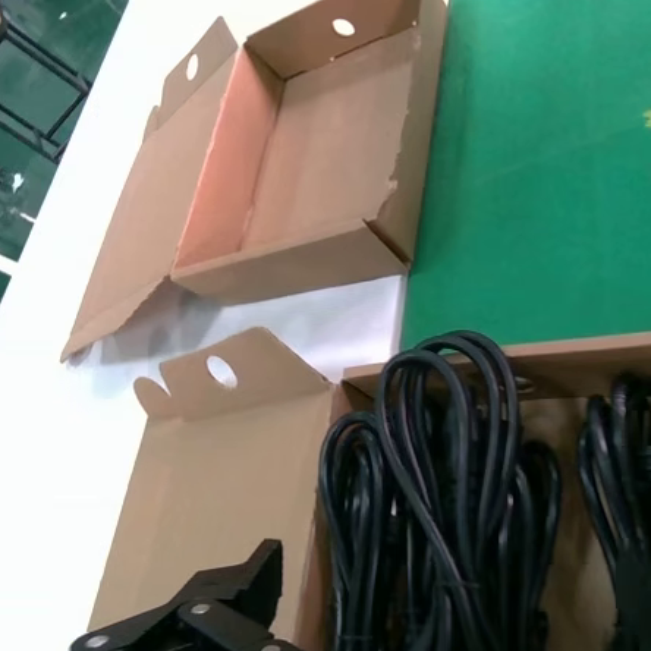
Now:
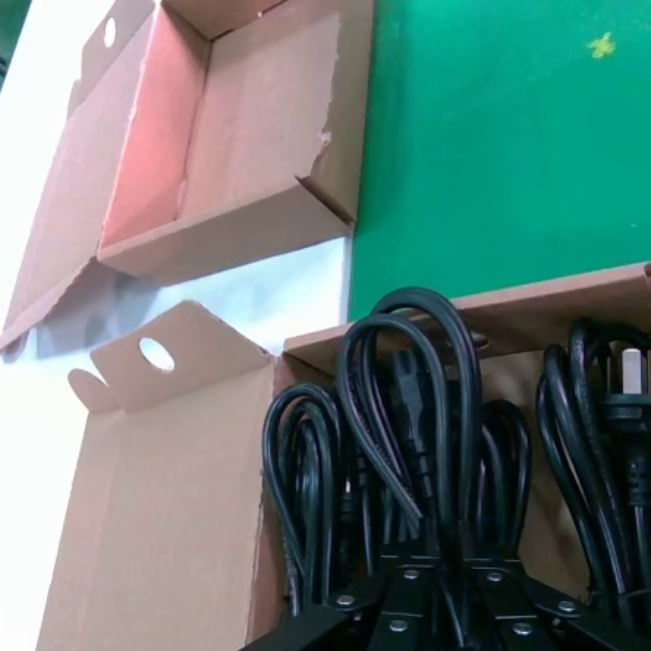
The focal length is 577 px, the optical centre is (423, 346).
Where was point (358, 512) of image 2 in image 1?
[403, 535]
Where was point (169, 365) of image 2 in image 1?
[232, 383]
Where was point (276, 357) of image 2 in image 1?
[335, 384]
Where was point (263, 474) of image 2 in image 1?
[317, 491]
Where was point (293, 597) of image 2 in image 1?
[338, 609]
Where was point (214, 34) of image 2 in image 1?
[288, 74]
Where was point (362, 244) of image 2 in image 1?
[417, 282]
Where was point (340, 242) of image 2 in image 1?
[396, 279]
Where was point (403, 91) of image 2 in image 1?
[464, 143]
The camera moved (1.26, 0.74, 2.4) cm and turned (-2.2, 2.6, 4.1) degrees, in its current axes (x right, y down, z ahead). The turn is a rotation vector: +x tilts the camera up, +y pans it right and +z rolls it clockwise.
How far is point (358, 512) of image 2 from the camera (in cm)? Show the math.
Same point in image 1: (403, 535)
Lens distortion: small
With the camera's turn undone = (403, 535) rotated by (2.2, -2.6, -4.1) degrees = (390, 513)
Shift in x = 390 − 358 = 32 px
Pixels from centre = 390 − 423 = -33 px
Depth = (focal length × move right − pixels from centre × move ahead) ÷ shift = (577 × 1.26 − (-33) × 2.4) ÷ 32 = (727.02 − (-79.2)) ÷ 32 = 806.22 ÷ 32 = 25.2 cm
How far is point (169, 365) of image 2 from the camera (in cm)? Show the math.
Same point in image 1: (232, 383)
Lens distortion: small
With the camera's turn undone = (232, 383) rotated by (2.2, -2.6, -4.1) degrees = (205, 376)
Shift in x = 205 − 169 = 36 px
Pixels from centre = 205 − 423 = -218 px
Depth = (focal length × move right − pixels from centre × move ahead) ÷ shift = (577 × 1.26 − (-218) × 2.4) ÷ 36 = (727.02 − (-523.2)) ÷ 36 = 1250.22 ÷ 36 = 34.7 cm
